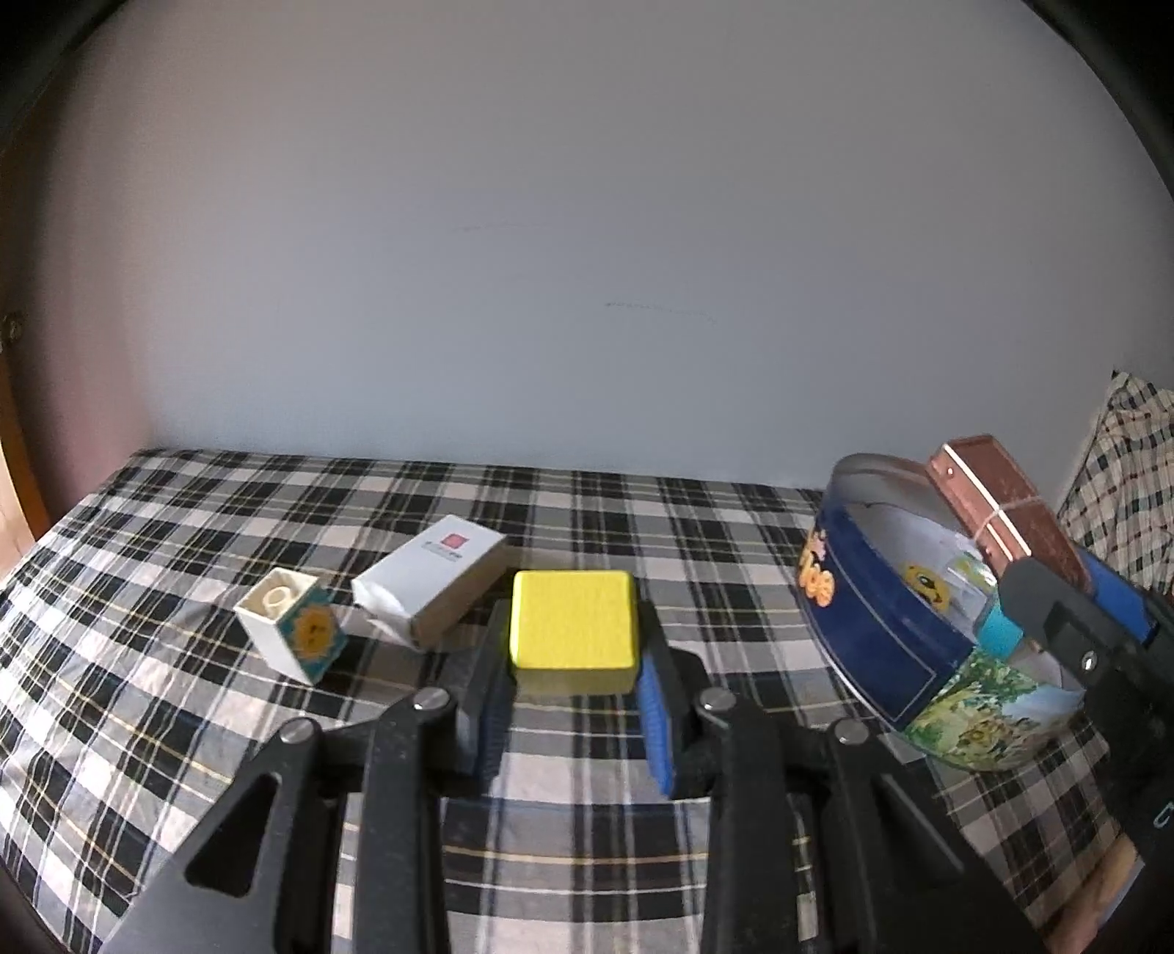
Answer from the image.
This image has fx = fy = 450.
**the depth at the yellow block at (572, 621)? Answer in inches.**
Approximately 3.9 inches.

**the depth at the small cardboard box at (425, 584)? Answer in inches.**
Approximately 7.9 inches.

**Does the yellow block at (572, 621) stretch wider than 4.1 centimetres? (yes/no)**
No.

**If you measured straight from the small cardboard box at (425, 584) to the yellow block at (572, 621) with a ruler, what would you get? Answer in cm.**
Approximately 12.5 centimetres.

